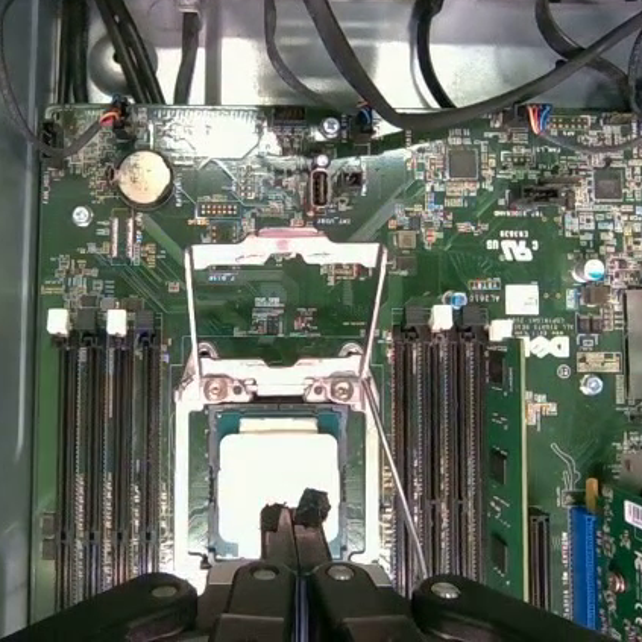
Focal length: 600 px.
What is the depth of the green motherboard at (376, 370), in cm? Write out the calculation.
Real size ≈ 22.7 cm
Edges: (37, 364), (629, 375)
Size in the image = sqrt((629 - 37)^2 + (375 - 364)^2) = 592 px
Distance = focal length * real size / size in the image = 600 * 22.7 / 592 = 23.0 cm
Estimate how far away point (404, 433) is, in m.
0.23
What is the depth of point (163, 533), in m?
0.22
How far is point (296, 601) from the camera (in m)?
0.10
